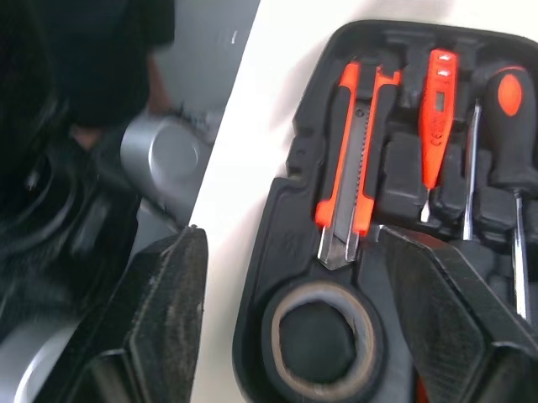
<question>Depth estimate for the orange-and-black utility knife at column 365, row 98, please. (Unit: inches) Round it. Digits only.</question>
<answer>8</answer>
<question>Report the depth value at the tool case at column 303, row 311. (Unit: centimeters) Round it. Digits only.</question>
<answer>15</answer>
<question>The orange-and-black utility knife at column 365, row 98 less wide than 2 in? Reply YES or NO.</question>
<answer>YES</answer>
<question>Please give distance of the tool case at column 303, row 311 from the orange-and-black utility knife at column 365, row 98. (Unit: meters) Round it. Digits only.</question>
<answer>0.13</answer>
